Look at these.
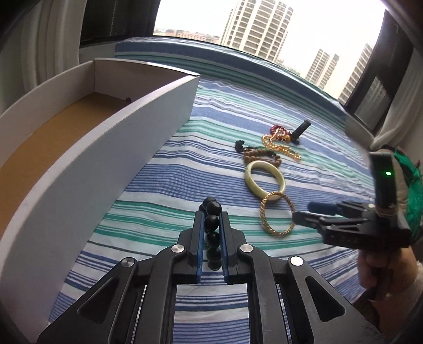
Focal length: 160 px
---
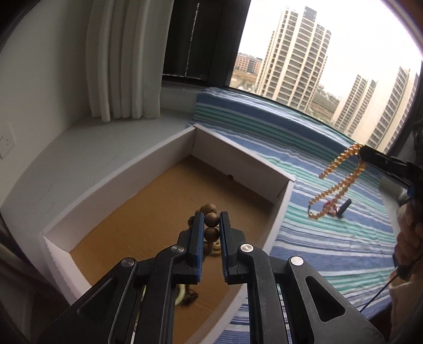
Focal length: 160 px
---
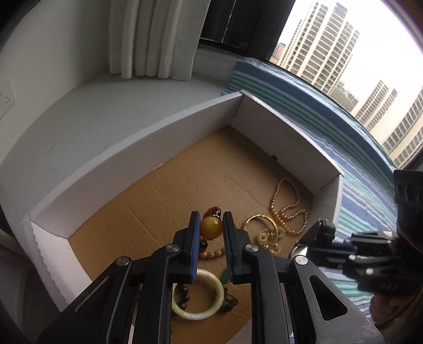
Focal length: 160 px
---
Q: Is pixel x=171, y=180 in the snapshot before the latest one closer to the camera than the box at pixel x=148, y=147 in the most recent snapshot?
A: no
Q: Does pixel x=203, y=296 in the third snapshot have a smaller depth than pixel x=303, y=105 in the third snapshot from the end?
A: yes
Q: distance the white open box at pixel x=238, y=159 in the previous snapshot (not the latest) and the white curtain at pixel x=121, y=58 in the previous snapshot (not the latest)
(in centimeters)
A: 56.4
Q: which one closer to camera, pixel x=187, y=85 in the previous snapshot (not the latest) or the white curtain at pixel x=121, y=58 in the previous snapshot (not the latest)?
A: white curtain at pixel x=121, y=58 in the previous snapshot (not the latest)
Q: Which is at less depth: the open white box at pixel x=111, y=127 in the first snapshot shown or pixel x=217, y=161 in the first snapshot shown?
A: open white box at pixel x=111, y=127 in the first snapshot shown
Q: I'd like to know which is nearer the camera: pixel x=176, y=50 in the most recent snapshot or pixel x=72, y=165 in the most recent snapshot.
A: pixel x=72, y=165 in the most recent snapshot
